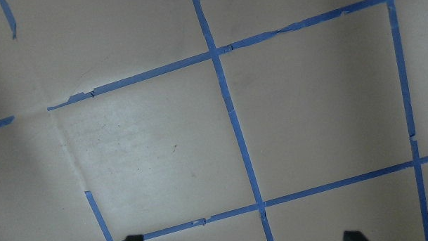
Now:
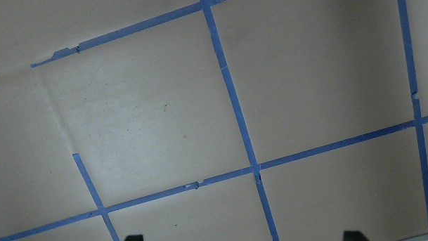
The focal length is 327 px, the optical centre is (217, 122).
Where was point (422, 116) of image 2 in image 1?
[420, 157]
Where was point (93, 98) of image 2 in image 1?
[106, 138]
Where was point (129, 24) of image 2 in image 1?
[142, 71]
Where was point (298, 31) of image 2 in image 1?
[301, 78]
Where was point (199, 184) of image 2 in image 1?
[207, 220]
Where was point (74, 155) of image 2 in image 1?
[86, 193]
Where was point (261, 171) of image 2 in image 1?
[266, 208]
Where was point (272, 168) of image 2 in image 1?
[277, 206]
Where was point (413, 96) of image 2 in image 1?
[411, 138]
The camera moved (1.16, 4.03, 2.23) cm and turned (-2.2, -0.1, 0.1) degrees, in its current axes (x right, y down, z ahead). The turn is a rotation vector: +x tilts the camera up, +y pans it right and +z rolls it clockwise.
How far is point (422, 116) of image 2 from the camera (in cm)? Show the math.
Match in image 1: (420, 157)
Lens distortion: small
With the camera's turn undone = (420, 157) rotated by (2.2, 0.1, -0.1) degrees = (420, 144)
Disparity in y = 144 - 116 = 28 px
Pixels from centre = 144 - 122 = 22 px
Depth = (focal length * move down - pixels from centre * move ahead) / disparity = (327 * 4.03 - 22 * 2.23) / 28 = (1317.81 - 49.06) / 28 = 1268.75 / 28 = 45.3 cm
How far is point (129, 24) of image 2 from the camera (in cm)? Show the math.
Match in image 1: (142, 71)
Lens distortion: small
With the camera's turn undone = (142, 71) rotated by (2.2, 0.1, -0.1) degrees = (142, 58)
Disparity in y = 58 - 24 = 34 px
Pixels from centre = 58 - 122 = -64 px
Depth = (focal length * move down - pixels from centre * move ahead) / disparity = (327 * 4.03 - (-64) * 2.23) / 34 = (1317.81 - (-142.72)) / 34 = 1460.53 / 34 = 43.0 cm
